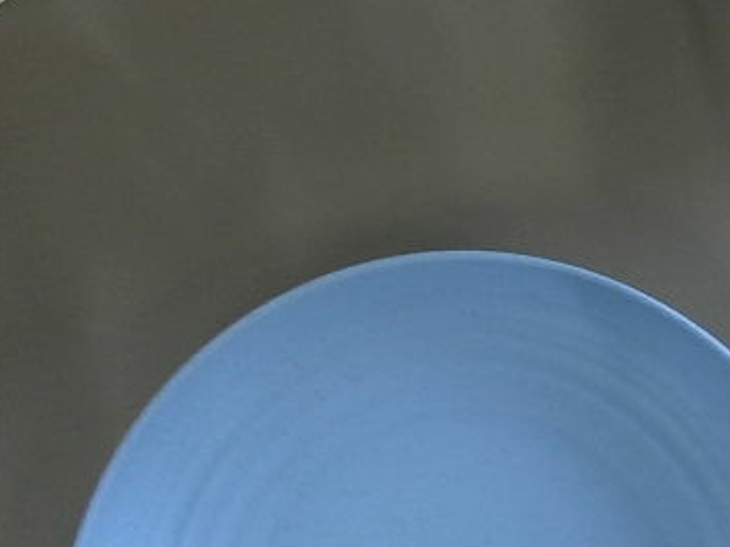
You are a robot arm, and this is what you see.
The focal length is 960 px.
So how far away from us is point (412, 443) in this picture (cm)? About 28.2 cm
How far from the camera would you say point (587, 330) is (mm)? About 270 mm
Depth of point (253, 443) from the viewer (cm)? About 27.9 cm
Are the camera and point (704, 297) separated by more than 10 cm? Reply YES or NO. YES
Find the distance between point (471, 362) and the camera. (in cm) About 27.8 cm
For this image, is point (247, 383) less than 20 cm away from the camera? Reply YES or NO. NO
